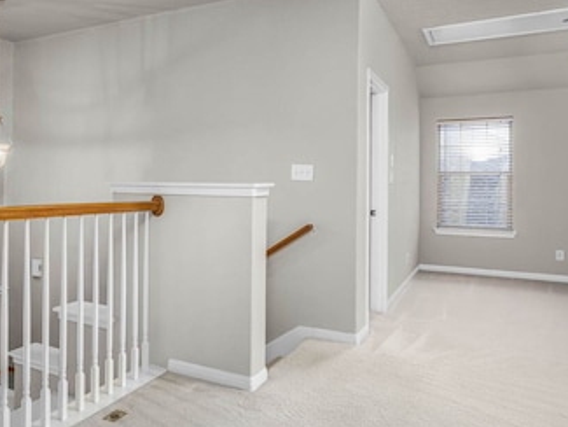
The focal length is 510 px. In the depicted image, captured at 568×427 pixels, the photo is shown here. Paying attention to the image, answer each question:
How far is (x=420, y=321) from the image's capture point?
14.7 feet

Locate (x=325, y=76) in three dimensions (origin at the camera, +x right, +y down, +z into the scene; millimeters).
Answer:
(266, -958, 3715)

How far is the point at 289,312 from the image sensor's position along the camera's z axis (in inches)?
154

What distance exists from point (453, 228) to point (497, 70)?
77.4 inches

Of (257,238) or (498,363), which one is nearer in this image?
(257,238)

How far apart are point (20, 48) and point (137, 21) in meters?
1.61

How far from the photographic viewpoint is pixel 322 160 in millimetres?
3762

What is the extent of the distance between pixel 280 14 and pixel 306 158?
3.53 ft

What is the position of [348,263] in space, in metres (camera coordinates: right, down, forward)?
(0.42, 0.35, 3.71)

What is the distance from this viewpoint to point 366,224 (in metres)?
4.01

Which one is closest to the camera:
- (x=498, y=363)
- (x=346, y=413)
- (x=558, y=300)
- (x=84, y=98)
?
(x=346, y=413)

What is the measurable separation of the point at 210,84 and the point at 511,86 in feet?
13.6

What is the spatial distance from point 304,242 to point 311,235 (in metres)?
0.08

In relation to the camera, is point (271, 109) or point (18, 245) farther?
point (18, 245)

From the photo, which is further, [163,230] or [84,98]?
[84,98]

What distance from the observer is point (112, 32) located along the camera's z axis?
14.9ft

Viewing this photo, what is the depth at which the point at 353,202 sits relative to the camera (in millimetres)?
3694

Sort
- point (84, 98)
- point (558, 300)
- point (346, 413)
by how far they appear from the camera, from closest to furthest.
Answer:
point (346, 413), point (84, 98), point (558, 300)

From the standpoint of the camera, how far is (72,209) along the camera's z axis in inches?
85.3

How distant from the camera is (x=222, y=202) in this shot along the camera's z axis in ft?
8.85

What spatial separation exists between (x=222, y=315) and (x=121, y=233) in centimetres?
75

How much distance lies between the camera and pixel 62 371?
231 cm

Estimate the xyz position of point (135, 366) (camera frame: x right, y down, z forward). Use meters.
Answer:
(-0.82, 0.84, 2.70)
